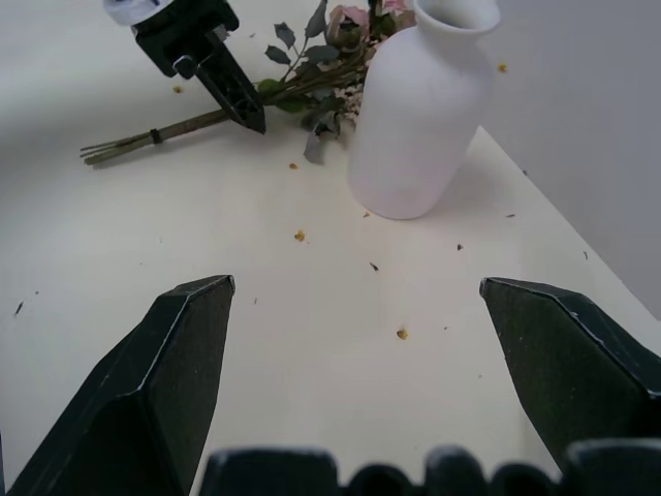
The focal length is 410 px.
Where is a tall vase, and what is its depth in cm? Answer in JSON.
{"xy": [430, 76], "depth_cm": 22.7}
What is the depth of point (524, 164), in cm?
38.1
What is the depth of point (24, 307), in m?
0.239
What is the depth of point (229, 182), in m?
0.312
